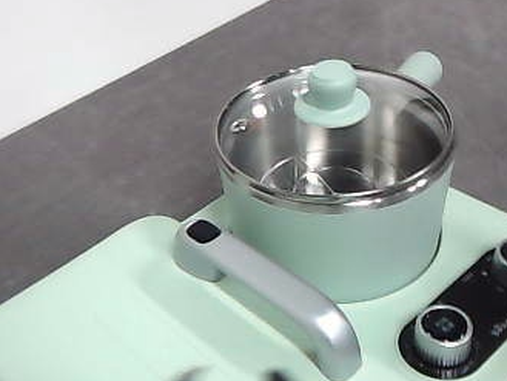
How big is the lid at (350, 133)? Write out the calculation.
Real size ~ 15.2 cm
Endpoints: (218, 146), (452, 123)
Apparent size = sqrt((452 - 218)**2 + (146 - 123)**2) = 235 px
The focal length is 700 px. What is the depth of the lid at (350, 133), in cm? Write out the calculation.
Distance = focal length * real size / apparent size = 700 * 15.2 / 235 = 45.3 cm
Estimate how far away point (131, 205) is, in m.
0.653
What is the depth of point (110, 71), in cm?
82.8
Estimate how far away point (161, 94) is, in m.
0.799
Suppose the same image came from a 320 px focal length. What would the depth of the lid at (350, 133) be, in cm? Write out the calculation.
Distance = focal length * real size / apparent size = 320 * 15.2 / 235 = 20.7 cm
